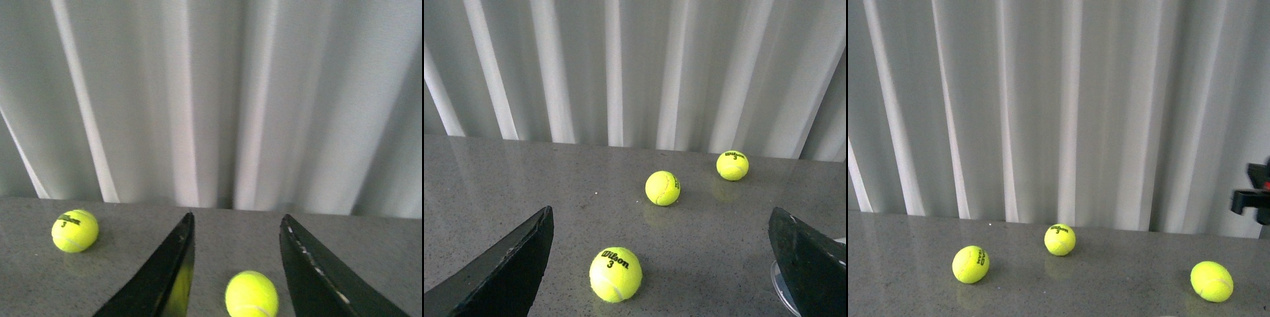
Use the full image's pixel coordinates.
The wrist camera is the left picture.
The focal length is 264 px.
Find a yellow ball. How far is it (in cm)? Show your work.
Pixel: (251, 294)
Endpoints: (225, 293), (277, 293)
Size in pixels = 277 − 225 = 52 px
Actual size ≈ 6.6 cm
Distance = focal length × actual size / size in pixels = 264 × 6.6 / 52 = 33.5 cm
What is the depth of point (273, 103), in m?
0.402
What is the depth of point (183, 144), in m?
0.455
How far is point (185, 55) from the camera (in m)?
0.366
